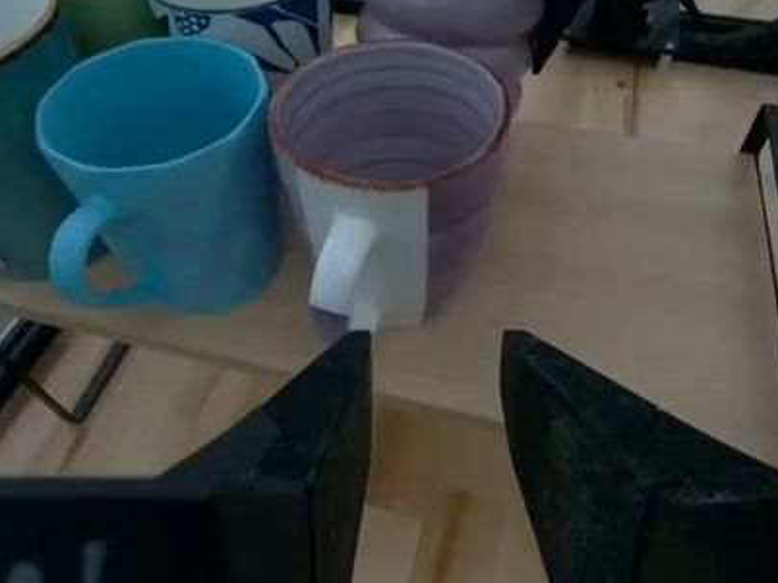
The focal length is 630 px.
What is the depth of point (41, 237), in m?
0.282
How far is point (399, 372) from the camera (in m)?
0.267
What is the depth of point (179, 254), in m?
0.249
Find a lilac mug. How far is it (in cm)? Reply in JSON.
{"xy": [391, 111], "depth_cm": 25.8}
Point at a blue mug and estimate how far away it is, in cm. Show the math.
Pixel: (149, 117)
Edge pixels: (146, 39), (168, 306)
Span in the image = √((168 - 146)² + (306 - 39)²) = 268 px
Actual span ≈ 11.4 cm
Depth = focal length · actual span / span in the image = 630 · 11.4 / 268 = 26.8 cm
